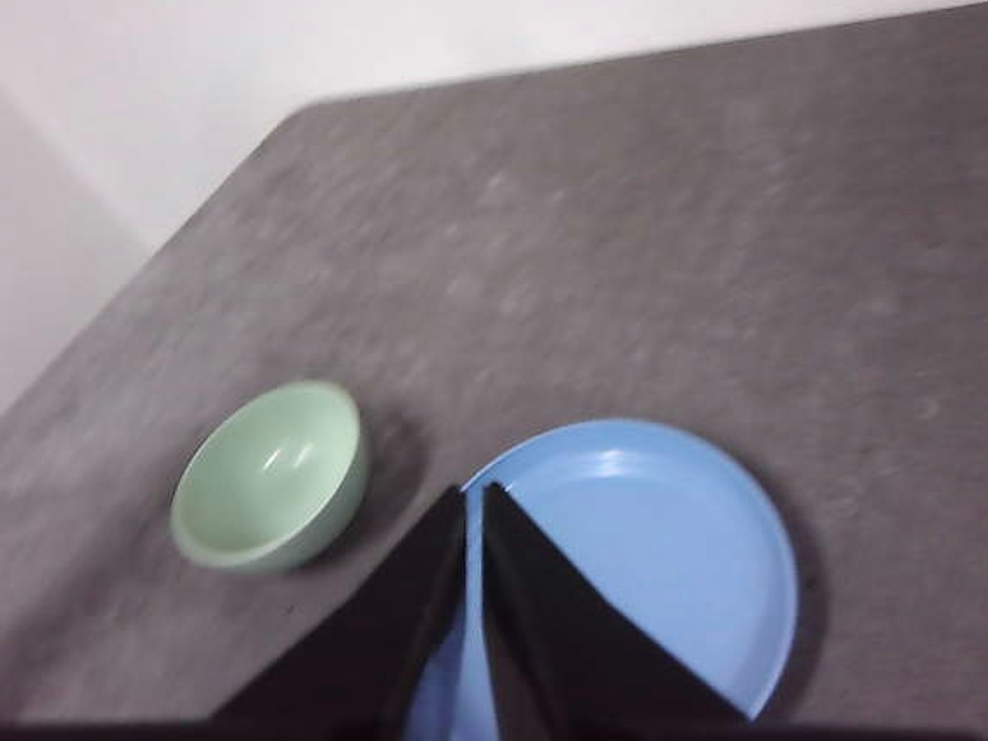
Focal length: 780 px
<question>Tell me which way, left or right, the TCP should go for the blue plate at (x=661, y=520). Answer in JSON.</question>
<answer>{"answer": "right"}</answer>
<question>Along the gripper's own up/down axis, how far is the blue plate from the gripper's pointing line? Give it in mm. Answer in JSON. Use signs: + is down.</question>
<answer>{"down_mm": 181}</answer>
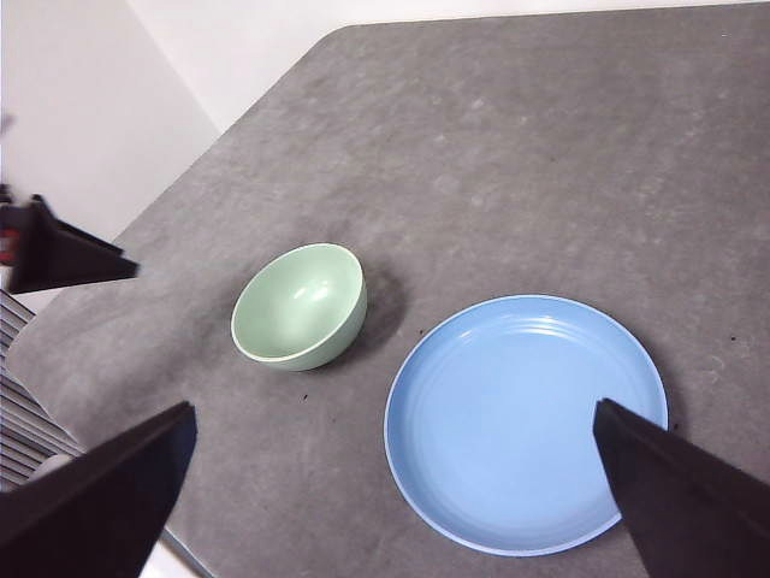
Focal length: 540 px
<question>Tell me which way, left or right, the TCP should go for the blue plate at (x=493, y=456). Answer in JSON.</question>
<answer>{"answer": "right"}</answer>
<question>Along the gripper's own up/down axis, how far is the blue plate from the gripper's pointing line? Give it in mm. Answer in JSON. Count down as positive.</question>
<answer>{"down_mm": 185}</answer>
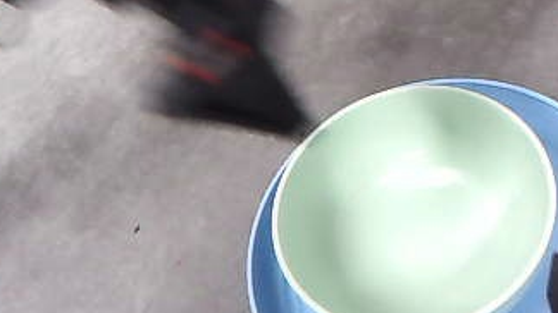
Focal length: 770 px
<question>Tell me which way, left or right, the TCP should go for the green bowl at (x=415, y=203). Answer in JSON.</question>
<answer>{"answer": "right"}</answer>
